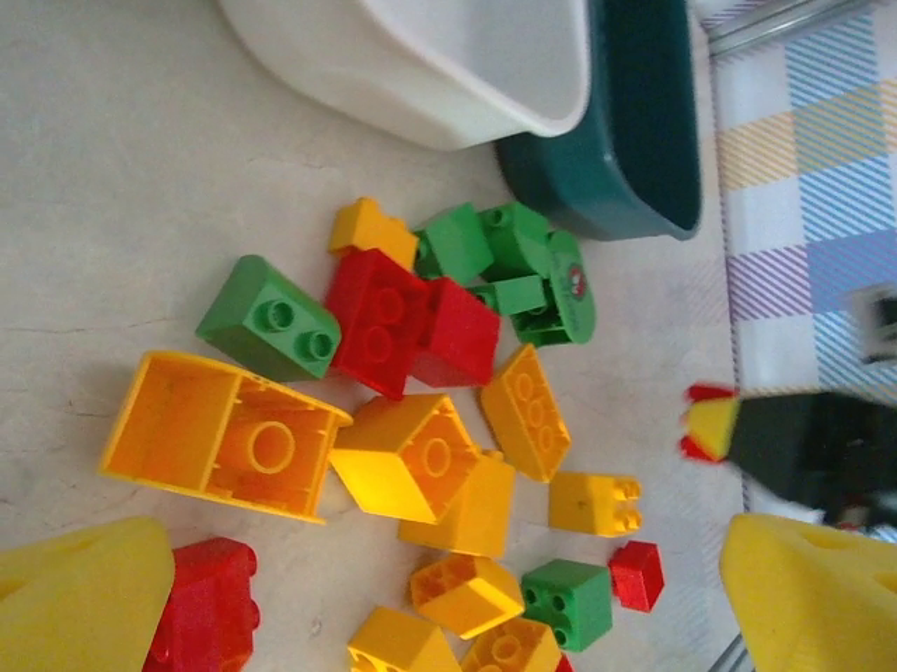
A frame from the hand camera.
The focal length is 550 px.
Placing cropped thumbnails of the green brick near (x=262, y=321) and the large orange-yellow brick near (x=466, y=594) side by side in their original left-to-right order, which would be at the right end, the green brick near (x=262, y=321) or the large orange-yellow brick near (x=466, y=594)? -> the large orange-yellow brick
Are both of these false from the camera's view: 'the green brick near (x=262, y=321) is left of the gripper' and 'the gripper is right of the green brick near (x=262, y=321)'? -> no
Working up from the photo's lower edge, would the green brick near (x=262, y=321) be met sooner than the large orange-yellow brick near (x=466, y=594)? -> no
